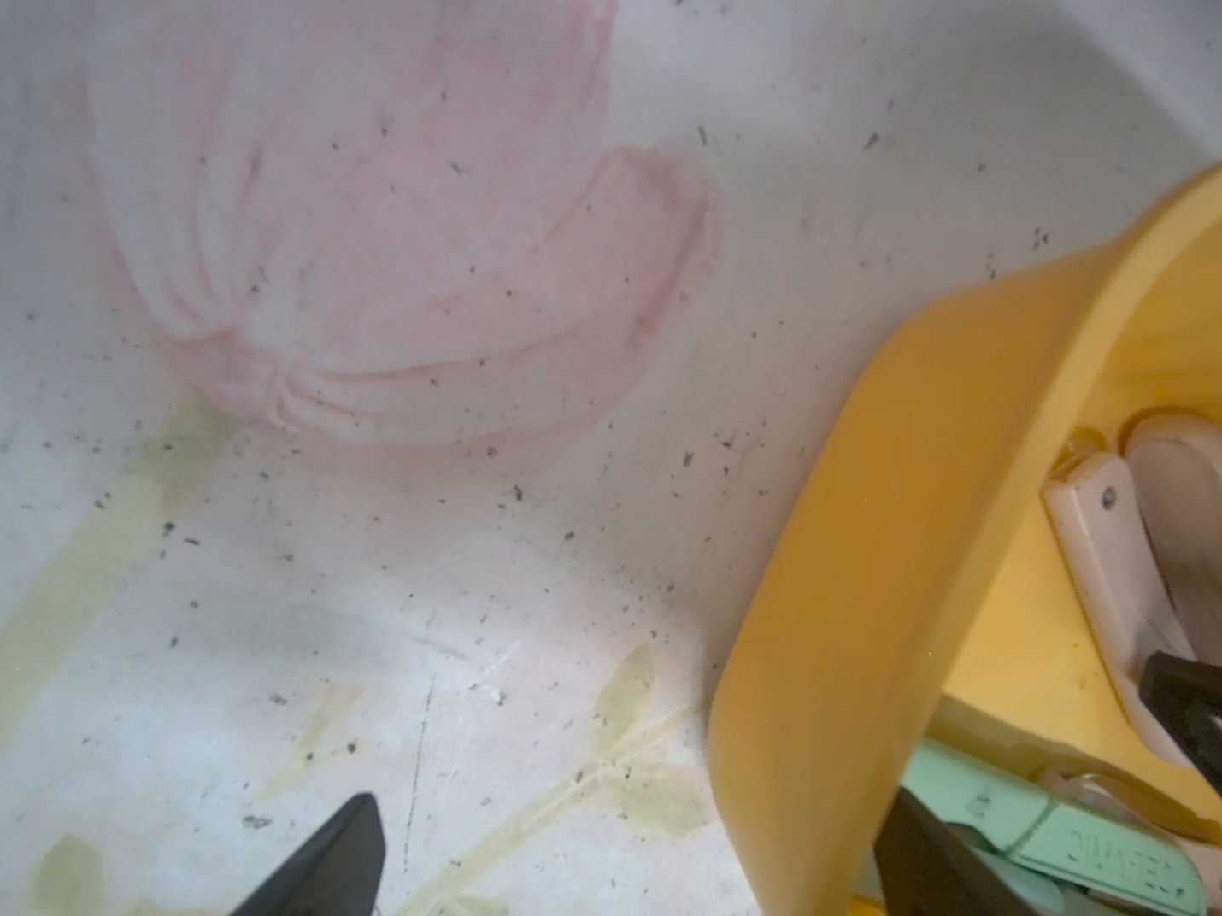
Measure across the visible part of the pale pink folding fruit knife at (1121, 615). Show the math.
Real size ≈ 2.1 cm
Endpoints: (1091, 626), (1169, 599)
Apparent size = sqrt((1169 - 1091)^2 + (626 - 599)^2) = 83 px
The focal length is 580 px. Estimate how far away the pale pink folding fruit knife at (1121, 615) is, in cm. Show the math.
Depth = focal length * real size / apparent size = 580 * 2.1 / 83 = 14.7 cm
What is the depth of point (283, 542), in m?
0.111
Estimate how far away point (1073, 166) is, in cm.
14.3
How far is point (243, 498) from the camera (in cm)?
10.8
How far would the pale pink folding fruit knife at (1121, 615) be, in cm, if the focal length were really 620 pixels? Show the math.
Depth = focal length * real size / apparent size = 620 * 2.1 / 83 = 15.7 cm
